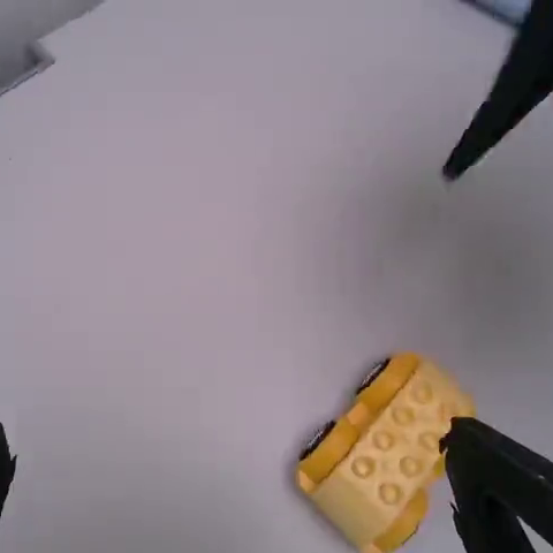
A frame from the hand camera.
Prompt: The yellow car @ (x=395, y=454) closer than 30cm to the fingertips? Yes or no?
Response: yes

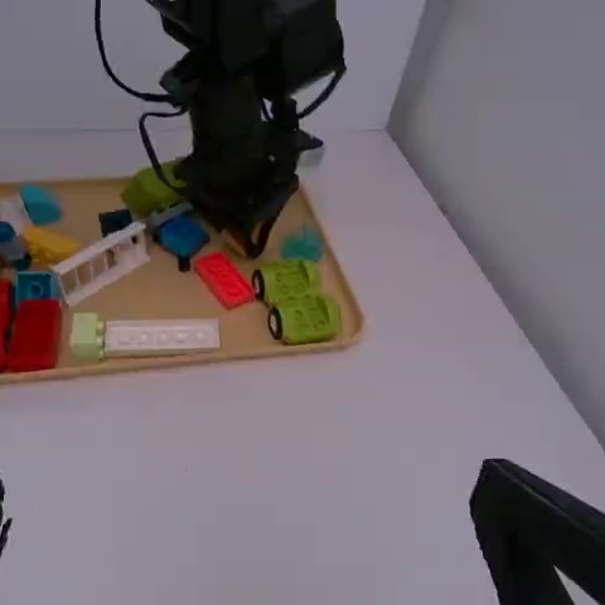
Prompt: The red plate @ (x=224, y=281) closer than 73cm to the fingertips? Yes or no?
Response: yes

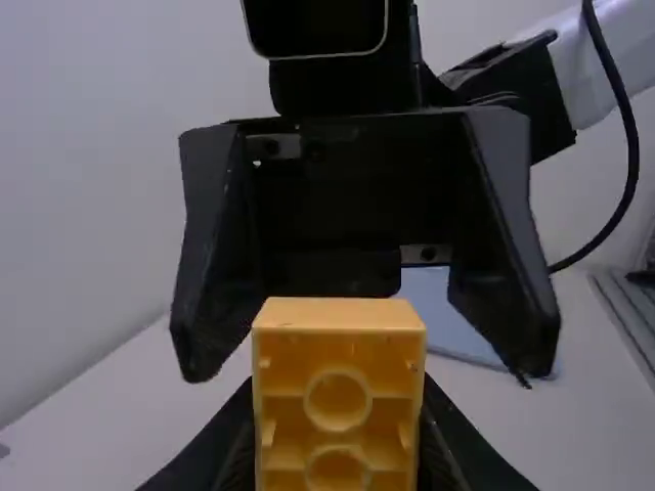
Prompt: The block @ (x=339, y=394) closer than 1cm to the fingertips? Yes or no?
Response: no

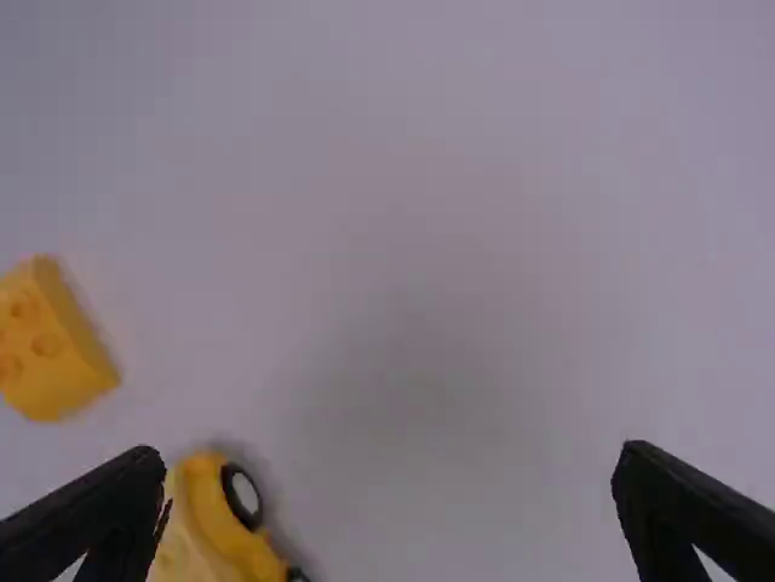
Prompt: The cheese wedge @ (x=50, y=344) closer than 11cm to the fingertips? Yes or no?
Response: no

